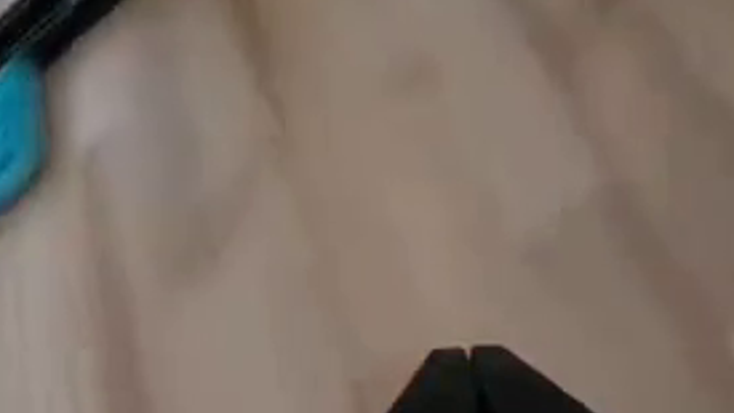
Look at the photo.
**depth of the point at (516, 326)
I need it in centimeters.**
roughly 32.8 centimeters

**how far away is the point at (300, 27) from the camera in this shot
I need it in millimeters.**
roughly 489 millimeters

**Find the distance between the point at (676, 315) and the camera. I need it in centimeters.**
roughly 29.5 centimeters

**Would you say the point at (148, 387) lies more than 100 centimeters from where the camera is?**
no

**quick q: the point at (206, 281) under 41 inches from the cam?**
yes

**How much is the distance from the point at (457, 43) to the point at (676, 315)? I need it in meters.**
roughly 0.176 meters

